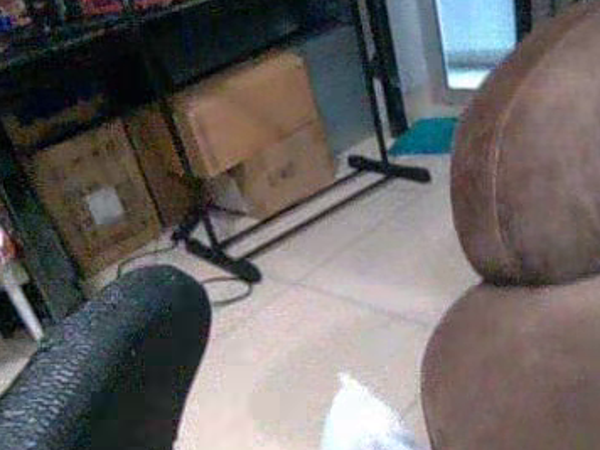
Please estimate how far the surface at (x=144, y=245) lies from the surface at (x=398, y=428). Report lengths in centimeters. 154.7 centimeters
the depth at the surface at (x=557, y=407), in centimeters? 59.6 centimeters
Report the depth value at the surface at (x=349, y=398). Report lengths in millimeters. 727 millimeters
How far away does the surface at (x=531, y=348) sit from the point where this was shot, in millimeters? 682 millimeters
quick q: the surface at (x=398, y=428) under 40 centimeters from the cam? no
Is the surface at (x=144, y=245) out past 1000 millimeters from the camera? yes
